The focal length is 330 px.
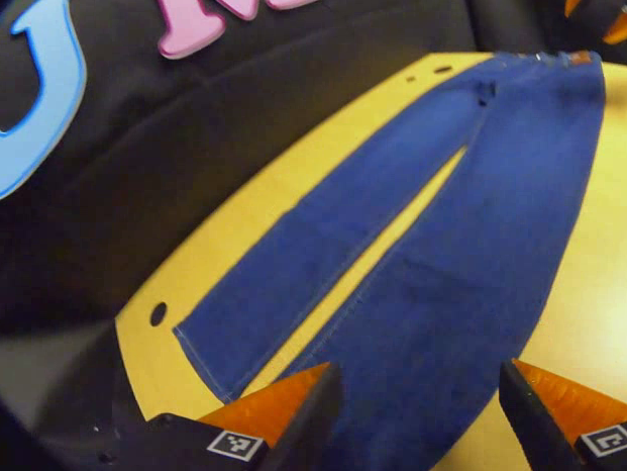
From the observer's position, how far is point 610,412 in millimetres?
56

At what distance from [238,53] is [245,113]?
0.412 ft

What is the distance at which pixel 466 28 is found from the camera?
68.4cm

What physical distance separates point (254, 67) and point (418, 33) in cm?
44.9

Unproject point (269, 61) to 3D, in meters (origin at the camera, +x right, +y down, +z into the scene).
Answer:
(-0.102, -0.336, 0.493)

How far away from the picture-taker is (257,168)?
0.613m

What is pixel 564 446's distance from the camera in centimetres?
5.2

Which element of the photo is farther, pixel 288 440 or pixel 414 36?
pixel 414 36

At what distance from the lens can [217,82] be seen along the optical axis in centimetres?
46.5

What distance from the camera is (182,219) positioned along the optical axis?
57.3cm

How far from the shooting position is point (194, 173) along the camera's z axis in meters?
0.546

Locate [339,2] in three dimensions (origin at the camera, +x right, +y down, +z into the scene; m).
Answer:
(0.004, -0.504, 0.477)

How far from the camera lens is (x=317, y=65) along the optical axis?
553 mm

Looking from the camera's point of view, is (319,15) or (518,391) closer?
(518,391)

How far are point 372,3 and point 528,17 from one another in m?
0.493

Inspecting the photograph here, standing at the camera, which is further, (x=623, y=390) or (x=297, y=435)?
(x=623, y=390)

